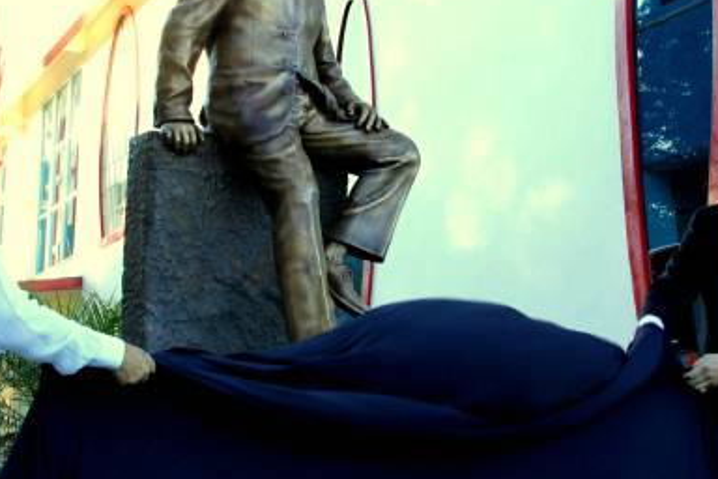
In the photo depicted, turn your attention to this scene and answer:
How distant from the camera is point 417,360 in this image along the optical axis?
3213mm

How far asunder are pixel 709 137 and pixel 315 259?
10.1ft

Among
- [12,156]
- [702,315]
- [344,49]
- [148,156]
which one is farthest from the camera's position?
[12,156]

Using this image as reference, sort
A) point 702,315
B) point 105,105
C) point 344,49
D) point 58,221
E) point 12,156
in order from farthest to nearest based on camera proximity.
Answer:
point 12,156
point 58,221
point 105,105
point 344,49
point 702,315

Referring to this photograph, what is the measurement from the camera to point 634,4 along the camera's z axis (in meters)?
7.78

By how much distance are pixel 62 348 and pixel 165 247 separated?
190 centimetres

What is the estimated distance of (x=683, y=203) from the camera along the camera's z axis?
7334 millimetres

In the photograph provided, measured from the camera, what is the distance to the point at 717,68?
6.92 m

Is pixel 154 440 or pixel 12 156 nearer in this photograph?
pixel 154 440

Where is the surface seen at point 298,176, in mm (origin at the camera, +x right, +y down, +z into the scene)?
(-220, -226, 4861)

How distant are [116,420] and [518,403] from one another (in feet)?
3.07

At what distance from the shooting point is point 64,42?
2234 centimetres

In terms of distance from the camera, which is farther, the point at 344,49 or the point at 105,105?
the point at 105,105

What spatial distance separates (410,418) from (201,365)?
0.51 meters

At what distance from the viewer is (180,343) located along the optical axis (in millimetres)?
4826

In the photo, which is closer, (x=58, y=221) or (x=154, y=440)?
(x=154, y=440)

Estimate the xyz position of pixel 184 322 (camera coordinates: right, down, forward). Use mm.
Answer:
(-629, 299, 4852)

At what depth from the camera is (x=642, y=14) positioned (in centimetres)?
772

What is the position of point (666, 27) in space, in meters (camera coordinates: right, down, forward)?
(1.72, -1.18, 7.51)

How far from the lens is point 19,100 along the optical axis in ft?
89.5

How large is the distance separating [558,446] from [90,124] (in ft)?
64.0

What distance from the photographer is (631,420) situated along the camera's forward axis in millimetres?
3281

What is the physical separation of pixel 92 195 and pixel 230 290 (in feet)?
54.9
